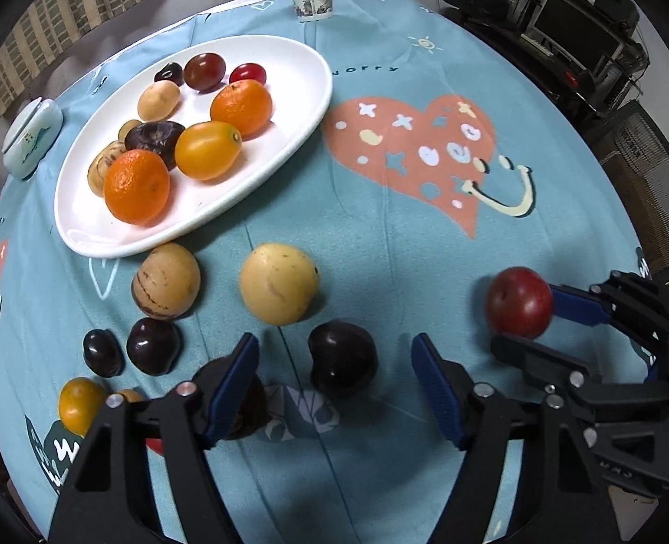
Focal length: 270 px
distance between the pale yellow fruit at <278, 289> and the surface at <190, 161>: 9.3 centimeters
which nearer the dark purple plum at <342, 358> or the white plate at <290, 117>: The dark purple plum
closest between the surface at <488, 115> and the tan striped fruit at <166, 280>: The tan striped fruit at <166, 280>
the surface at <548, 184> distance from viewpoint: 16.8 centimeters
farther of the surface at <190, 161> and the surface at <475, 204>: The surface at <475, 204>
